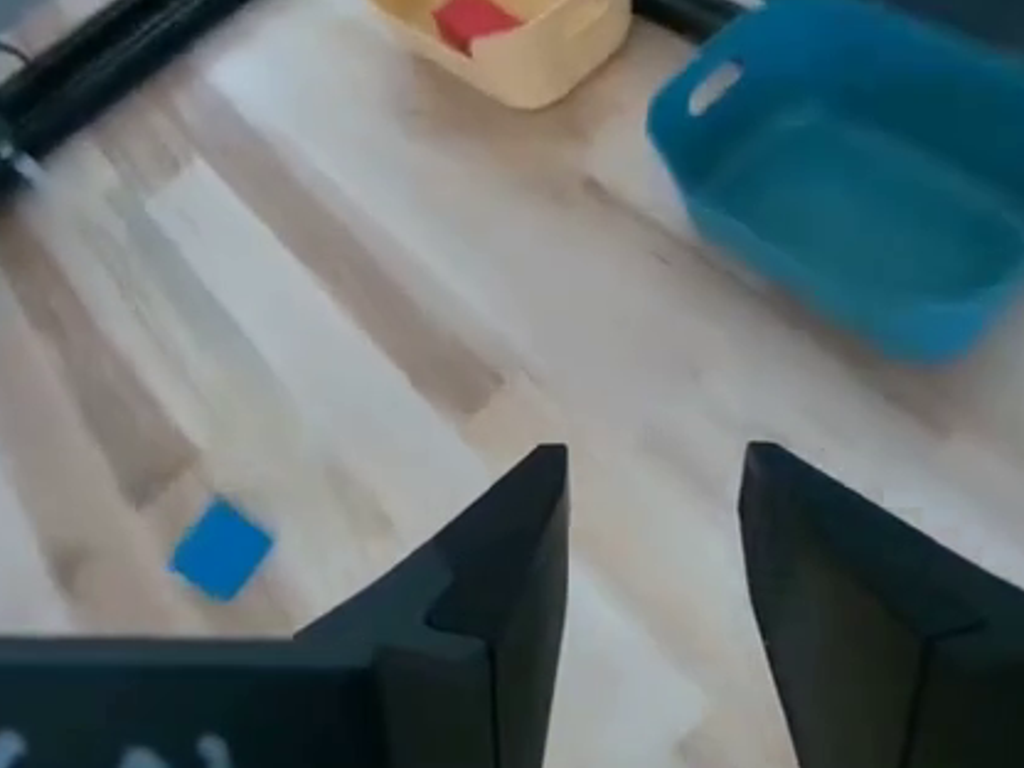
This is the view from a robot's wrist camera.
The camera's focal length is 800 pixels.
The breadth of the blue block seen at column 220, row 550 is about 0.031 m.
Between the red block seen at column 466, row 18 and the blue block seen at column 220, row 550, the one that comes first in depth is the blue block.
